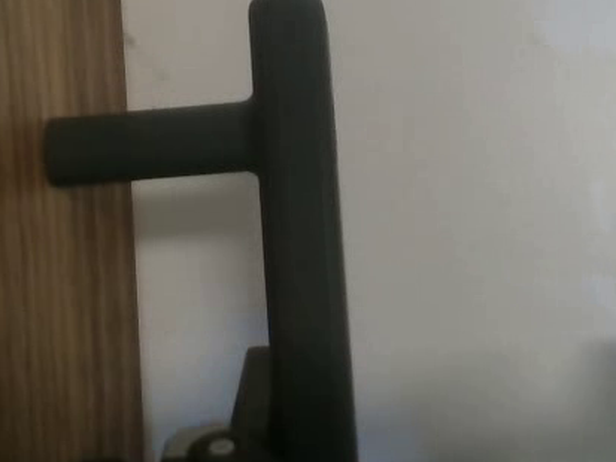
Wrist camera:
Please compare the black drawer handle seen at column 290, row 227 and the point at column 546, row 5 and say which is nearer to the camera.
black drawer handle seen at column 290, row 227
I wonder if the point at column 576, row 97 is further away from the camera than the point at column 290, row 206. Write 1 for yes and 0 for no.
1
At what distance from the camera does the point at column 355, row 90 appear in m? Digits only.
0.240
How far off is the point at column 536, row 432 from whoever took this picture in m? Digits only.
0.230
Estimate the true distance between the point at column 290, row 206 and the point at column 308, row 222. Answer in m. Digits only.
0.004
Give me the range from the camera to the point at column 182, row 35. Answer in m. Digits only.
0.246
